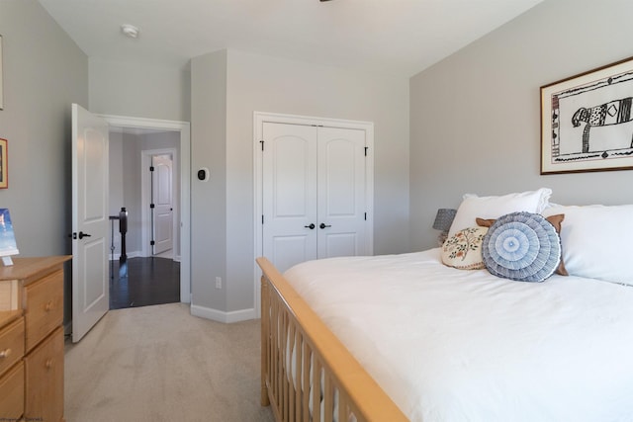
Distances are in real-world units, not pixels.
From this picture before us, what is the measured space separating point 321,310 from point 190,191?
2.60 metres

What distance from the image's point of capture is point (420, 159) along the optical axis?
3.47 meters

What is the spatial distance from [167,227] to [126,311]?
3751mm

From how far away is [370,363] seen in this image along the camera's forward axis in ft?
2.71

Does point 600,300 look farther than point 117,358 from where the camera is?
No

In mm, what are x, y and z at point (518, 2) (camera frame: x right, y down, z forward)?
(1440, -1486, 2225)

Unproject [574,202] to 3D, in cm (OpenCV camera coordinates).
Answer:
(170, -6, 206)

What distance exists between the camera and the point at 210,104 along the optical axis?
298 cm

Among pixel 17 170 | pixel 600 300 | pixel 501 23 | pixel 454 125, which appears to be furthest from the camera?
pixel 454 125

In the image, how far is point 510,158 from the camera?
248 centimetres

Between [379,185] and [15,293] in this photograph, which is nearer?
[15,293]

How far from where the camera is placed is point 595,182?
1.95 m

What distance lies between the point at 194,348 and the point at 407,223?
254cm

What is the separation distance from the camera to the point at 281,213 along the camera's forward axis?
10.3ft

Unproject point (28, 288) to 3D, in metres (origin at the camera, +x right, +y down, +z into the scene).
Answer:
(-1.15, 0.31, 1.24)

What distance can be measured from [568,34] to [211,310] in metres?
3.57

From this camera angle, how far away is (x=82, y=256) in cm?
258

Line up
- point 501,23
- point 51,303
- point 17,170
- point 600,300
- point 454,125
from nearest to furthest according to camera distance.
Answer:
point 600,300, point 51,303, point 17,170, point 501,23, point 454,125

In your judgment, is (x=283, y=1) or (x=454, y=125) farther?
(x=454, y=125)

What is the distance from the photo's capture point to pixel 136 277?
179 inches

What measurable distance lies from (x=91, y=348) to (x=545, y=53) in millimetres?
4009

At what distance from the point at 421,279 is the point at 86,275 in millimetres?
2741

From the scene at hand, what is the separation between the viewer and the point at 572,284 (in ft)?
4.43
